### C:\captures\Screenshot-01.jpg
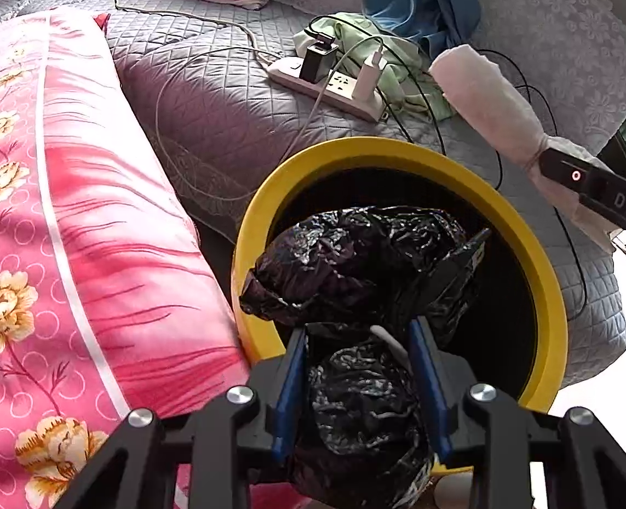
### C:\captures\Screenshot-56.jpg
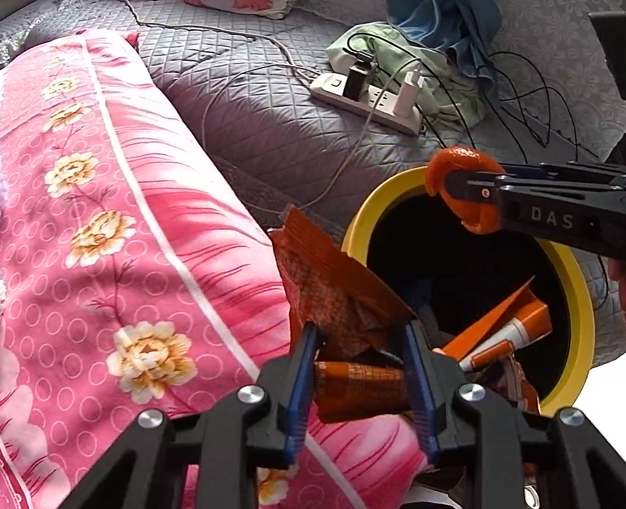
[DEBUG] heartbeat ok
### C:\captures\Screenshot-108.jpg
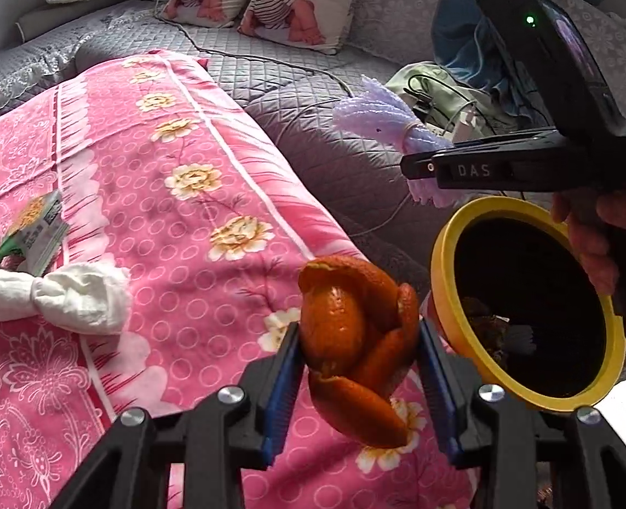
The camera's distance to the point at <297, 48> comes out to 871 mm.
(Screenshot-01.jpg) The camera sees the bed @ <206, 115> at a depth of 474 mm.
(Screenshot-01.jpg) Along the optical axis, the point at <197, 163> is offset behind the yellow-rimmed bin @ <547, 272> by 279 mm.
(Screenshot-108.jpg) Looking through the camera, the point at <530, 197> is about 552 mm away.
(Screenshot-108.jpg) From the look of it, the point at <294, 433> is 169 mm from the camera.
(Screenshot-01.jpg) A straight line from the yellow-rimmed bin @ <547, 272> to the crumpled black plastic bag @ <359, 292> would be 224 mm long.
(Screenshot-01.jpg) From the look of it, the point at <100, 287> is 138 mm from the camera.
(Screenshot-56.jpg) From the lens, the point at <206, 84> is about 530 mm away.
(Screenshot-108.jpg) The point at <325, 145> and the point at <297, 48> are 512 mm apart.
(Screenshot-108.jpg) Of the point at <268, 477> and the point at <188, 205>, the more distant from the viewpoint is the point at <188, 205>.
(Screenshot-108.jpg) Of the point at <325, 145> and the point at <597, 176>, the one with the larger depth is the point at <325, 145>.
